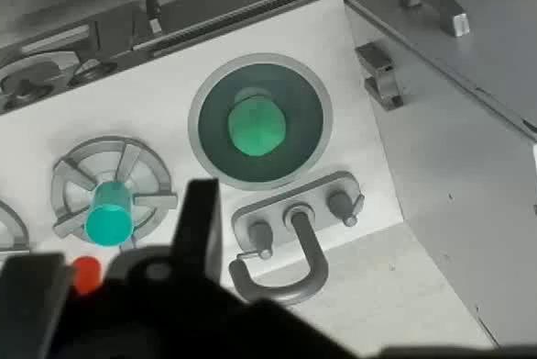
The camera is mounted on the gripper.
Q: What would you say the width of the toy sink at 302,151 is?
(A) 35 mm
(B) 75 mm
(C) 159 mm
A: C
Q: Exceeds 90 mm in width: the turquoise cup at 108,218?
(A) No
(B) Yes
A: A
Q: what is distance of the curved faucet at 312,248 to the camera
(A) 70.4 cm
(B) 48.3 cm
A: A
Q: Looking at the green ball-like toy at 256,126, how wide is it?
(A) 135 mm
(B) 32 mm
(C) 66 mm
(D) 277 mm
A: C
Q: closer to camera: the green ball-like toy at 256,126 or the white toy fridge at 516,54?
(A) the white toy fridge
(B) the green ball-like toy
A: A
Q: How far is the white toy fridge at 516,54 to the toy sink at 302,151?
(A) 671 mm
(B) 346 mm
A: B
